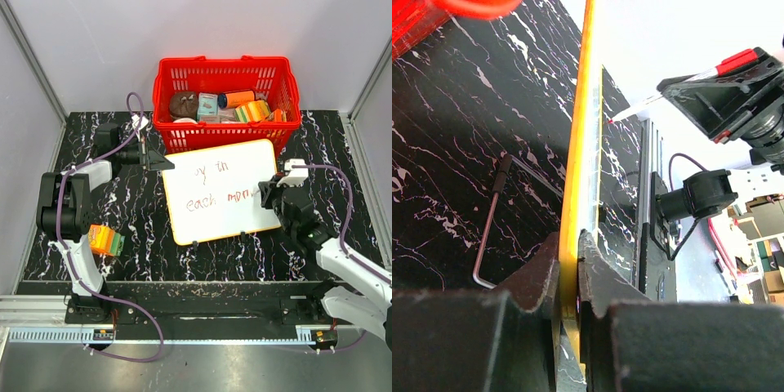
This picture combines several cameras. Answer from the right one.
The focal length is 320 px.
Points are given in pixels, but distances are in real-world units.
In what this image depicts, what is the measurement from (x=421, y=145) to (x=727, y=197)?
534mm

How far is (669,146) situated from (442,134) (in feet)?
2.556

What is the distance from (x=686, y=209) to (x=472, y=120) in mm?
469

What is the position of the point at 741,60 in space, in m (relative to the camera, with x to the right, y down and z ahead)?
(0.162, -0.144, 0.344)

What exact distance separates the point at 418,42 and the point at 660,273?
52.2 cm

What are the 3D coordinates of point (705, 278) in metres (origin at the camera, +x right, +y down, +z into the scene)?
(0.308, 0.215, 0.845)

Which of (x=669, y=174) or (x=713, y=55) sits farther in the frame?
(x=669, y=174)

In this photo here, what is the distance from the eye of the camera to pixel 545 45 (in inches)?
20.96

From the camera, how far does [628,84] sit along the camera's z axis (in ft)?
2.686

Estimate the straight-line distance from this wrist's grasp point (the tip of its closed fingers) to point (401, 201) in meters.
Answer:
0.168

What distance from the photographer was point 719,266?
983mm

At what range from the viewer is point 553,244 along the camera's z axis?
0.131 meters

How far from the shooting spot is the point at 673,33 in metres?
0.722

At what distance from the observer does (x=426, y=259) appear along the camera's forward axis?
246mm

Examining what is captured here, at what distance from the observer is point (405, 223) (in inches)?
9.50

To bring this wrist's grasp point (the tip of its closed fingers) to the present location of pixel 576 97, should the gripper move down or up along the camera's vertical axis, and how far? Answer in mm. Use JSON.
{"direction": "up", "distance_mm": 67}

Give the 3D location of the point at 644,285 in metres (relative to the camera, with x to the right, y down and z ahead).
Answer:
(0.094, 0.149, 0.532)

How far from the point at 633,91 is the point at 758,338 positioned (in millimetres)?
854

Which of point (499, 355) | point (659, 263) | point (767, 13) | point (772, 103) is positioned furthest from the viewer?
point (767, 13)

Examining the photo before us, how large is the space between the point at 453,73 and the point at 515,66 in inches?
4.79

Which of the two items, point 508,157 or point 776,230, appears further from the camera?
point 776,230

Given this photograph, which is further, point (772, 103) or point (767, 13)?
point (767, 13)

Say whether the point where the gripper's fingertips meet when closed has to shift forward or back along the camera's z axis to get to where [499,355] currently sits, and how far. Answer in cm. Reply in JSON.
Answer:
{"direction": "back", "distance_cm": 11.3}

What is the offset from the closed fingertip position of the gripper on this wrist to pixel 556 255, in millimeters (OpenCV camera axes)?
(-2, 1, -32)

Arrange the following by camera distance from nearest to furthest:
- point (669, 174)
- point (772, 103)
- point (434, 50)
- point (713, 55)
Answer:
point (434, 50), point (772, 103), point (713, 55), point (669, 174)

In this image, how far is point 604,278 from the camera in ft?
0.321

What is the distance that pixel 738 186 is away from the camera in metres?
0.613
